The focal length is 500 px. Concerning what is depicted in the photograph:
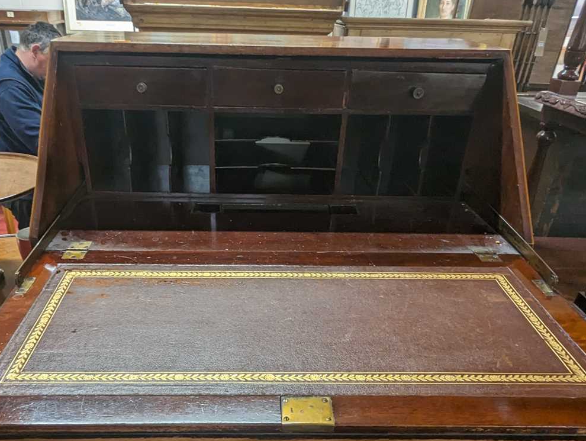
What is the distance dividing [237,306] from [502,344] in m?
0.55

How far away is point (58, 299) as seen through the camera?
1.06 metres

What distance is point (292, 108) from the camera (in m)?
1.45

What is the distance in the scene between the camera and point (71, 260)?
1.21m

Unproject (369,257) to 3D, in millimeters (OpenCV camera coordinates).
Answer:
(197, 99, 1334)

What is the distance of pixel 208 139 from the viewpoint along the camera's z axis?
5.19 feet

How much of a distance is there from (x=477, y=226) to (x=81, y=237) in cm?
114

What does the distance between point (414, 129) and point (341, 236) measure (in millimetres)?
495

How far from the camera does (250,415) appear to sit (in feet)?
2.66

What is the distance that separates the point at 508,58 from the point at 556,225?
1007mm

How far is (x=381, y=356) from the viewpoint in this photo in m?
0.97

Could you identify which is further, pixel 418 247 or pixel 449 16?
pixel 449 16

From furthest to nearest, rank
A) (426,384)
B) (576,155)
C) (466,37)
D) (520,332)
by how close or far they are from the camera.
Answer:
(466,37) → (576,155) → (520,332) → (426,384)

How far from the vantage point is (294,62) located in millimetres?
1415

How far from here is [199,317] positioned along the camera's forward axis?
1.04 meters

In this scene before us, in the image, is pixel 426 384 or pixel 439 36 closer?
pixel 426 384

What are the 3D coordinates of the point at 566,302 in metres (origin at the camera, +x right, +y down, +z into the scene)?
(0.63, 0.19, 1.21)

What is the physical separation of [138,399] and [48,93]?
2.89 ft

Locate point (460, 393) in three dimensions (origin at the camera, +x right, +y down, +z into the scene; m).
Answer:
(0.30, 0.31, 0.90)

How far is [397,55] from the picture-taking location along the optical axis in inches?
55.8

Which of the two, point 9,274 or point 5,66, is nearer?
point 9,274

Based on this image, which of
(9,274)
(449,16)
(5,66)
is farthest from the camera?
(449,16)

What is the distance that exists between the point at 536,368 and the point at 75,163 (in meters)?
1.30
